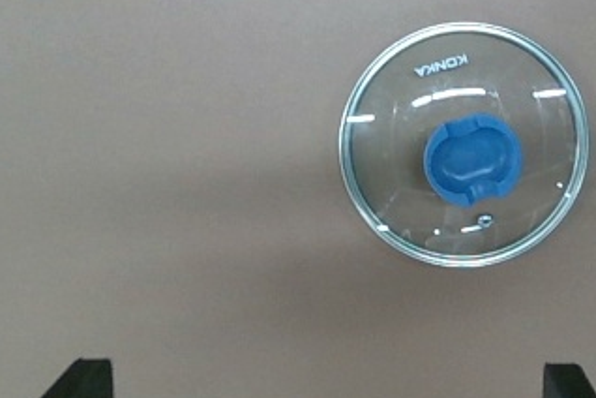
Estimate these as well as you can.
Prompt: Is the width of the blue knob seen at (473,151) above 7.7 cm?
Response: no

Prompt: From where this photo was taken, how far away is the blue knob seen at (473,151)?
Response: 45.5 cm

